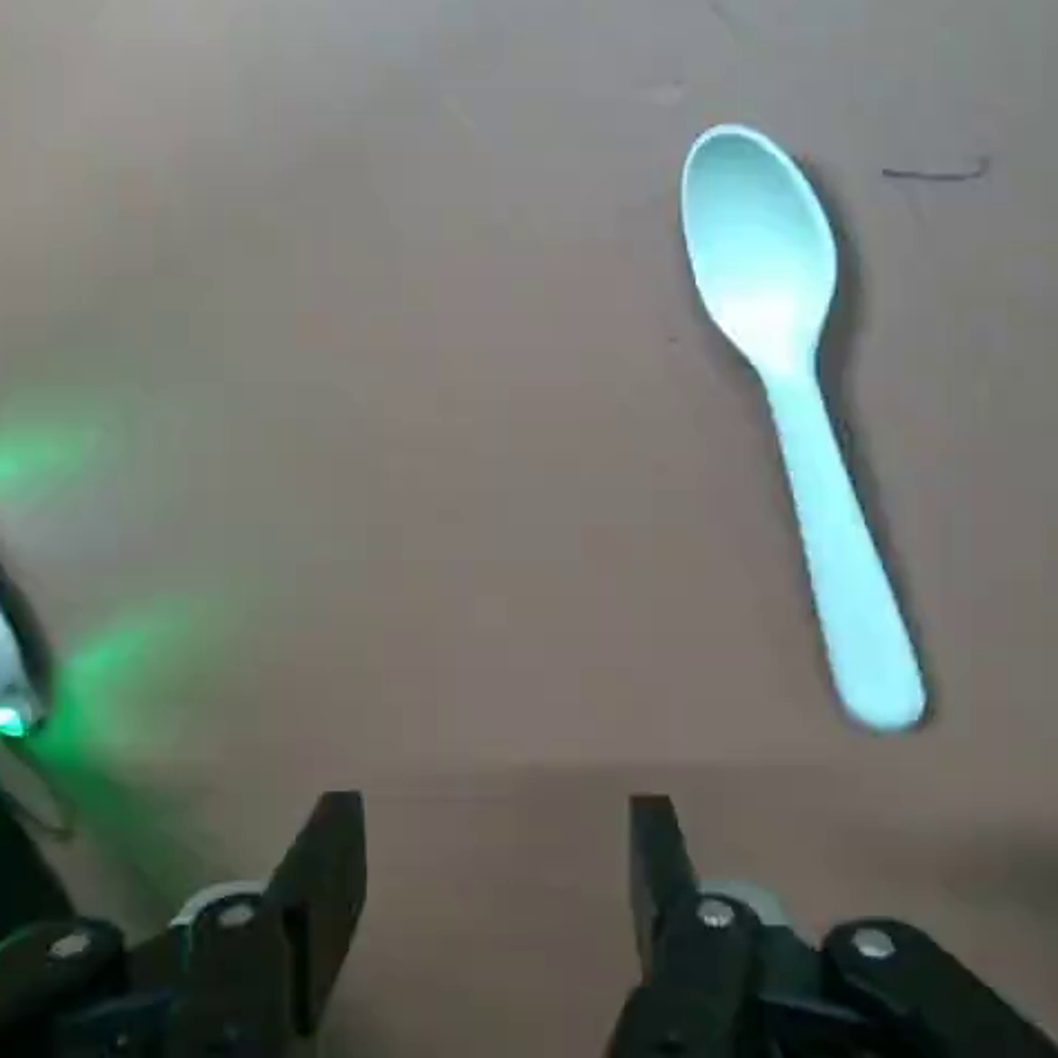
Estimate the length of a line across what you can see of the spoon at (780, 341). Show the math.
Actual size ~ 15.8 cm
Edge pixels: (736, 126), (857, 718)
Apparent size = sqrt((857 - 736)**2 + (718 - 126)**2) = 604 px
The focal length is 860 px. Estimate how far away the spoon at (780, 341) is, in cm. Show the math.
Depth = focal length * actual size / apparent size = 860 * 15.8 / 604 = 22.5 cm
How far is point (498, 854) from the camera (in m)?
0.363
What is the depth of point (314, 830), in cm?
13.1
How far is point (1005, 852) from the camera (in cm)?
23.6
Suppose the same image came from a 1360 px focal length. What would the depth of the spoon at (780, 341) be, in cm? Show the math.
Depth = focal length * actual size / apparent size = 1360 * 15.8 / 604 = 35.6 cm
